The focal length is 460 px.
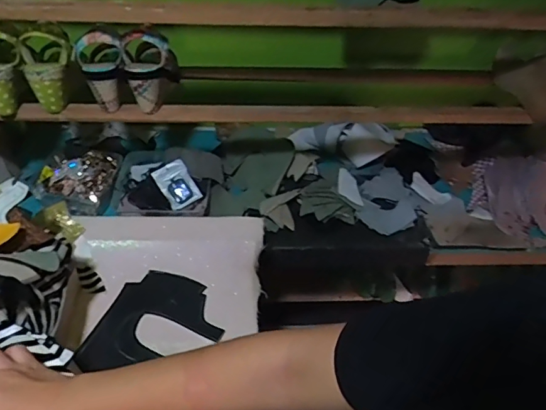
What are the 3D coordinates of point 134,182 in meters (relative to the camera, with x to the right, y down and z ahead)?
(-0.309, -0.050, 1.012)

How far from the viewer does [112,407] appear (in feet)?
1.31

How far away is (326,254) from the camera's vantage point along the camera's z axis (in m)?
0.98

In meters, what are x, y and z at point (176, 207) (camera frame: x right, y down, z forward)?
(-0.202, 0.006, 0.949)

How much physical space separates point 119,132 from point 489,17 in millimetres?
870

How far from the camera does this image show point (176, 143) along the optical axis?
1.22 metres

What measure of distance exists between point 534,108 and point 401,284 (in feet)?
2.04

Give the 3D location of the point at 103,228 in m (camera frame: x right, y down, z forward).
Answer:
(-0.295, 0.041, 0.789)

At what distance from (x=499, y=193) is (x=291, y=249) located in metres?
0.50

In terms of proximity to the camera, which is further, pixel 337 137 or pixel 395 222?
pixel 337 137

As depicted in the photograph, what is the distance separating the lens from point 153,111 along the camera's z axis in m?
0.83

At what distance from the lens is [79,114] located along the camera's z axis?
0.85 metres

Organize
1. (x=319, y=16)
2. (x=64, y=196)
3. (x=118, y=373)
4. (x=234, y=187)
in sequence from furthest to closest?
(x=234, y=187)
(x=64, y=196)
(x=319, y=16)
(x=118, y=373)

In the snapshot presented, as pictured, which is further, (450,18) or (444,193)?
(444,193)

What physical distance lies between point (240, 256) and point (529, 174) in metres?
0.70

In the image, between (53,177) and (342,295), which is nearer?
(53,177)

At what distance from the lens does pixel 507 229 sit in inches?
39.11

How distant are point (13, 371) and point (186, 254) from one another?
0.35 meters

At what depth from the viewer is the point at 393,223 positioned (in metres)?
1.00

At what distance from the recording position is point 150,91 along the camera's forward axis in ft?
2.64

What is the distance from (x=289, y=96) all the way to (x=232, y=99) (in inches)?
5.54

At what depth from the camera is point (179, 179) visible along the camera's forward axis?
0.96 meters

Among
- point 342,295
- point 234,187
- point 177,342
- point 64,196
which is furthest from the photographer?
point 342,295
